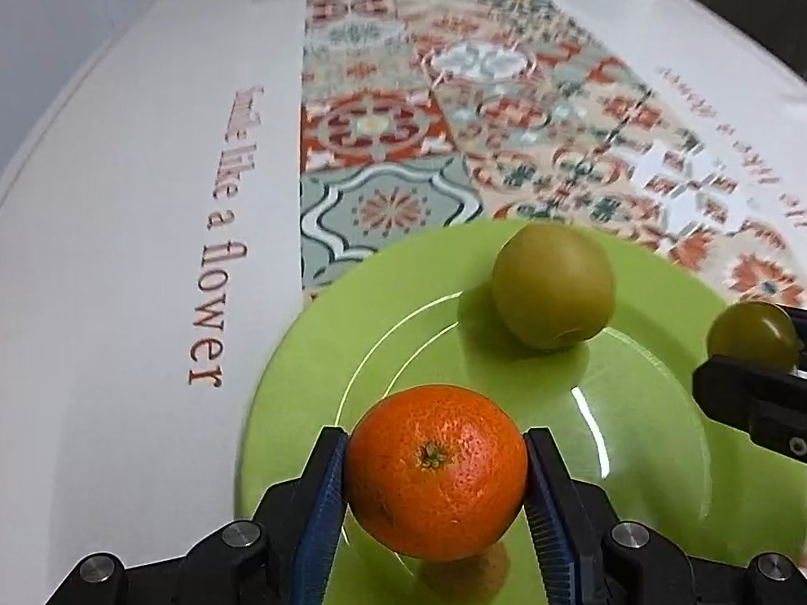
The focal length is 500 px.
Input: The green plate seen at 644,461 stays where it is. Does the yellow-green round fruit seen at 553,285 need to move up or down in the image to get there?
Output: down
Input: To be centred horizontally in the shot, must the yellow-green round fruit seen at 553,285 move to the right or to the left?
Output: left
Input: Compared with 0.097 m, is the yellow-green round fruit seen at 553,285 wider?
Output: no
Input: Does the green plate seen at 644,461 have to shift right or left so it's in the horizontal middle of the photo?
Output: left
